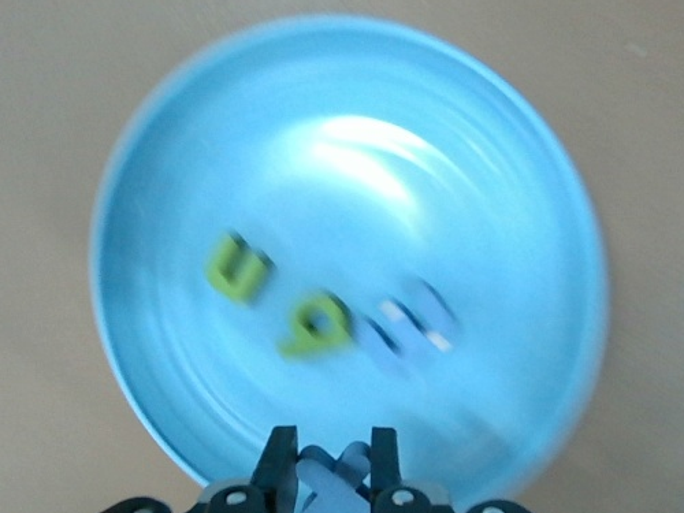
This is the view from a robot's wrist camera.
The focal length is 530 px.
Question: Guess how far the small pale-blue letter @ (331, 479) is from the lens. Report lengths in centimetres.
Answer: 14.3 cm.

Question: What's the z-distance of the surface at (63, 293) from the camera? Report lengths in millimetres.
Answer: 263 mm.

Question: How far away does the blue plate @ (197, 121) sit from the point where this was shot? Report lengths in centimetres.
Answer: 21.7 cm.

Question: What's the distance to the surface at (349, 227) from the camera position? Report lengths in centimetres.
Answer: 21.4 cm.

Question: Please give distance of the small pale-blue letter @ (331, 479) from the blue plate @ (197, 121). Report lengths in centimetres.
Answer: 14.8 cm.

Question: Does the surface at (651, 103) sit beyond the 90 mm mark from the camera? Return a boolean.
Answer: True

